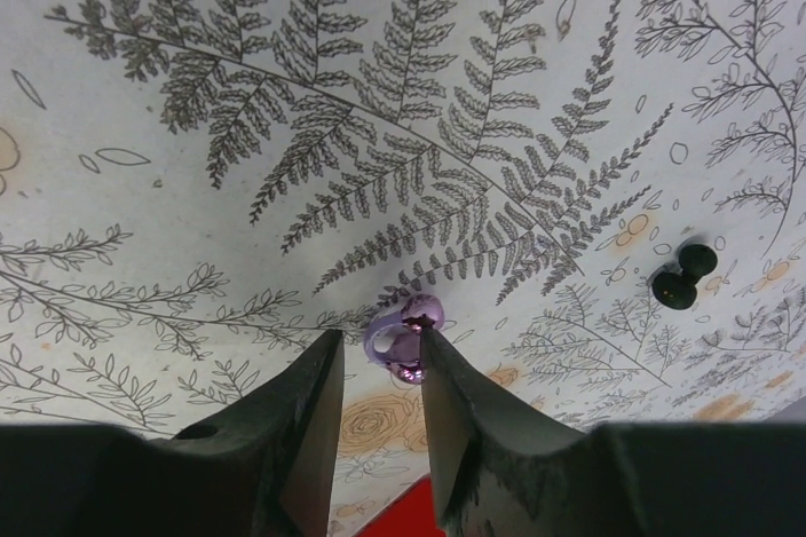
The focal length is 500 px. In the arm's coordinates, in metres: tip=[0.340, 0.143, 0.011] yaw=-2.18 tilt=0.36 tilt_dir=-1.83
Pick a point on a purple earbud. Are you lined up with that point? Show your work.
Purple earbud: at (420, 315)
Going straight down, the gripper lands at: (373, 321)
Gap right in the image ~ 0.015 m
Gap up in the image ~ -0.001 m
Image right, in the arm's axes = (cos(yaw), sin(yaw)) = (cos(-2.18), sin(-2.18)) = (-0.572, -0.820)
Image up, in the arm's axes = (-sin(yaw), cos(yaw)) = (0.820, -0.572)
Move = gap right * image right + gap up * image up = 0.015 * (-0.572, -0.820) + (-0.001) * (0.820, -0.572) = (-0.009, -0.012) m
Target = tip + move = (0.340, 0.143) + (-0.009, -0.012) = (0.331, 0.131) m
Length of the move = sqrt((-0.009)**2 + (-0.012)**2) = 0.015 m
Lined up (within 0.02 m)? 0.015 < 0.02, so yes
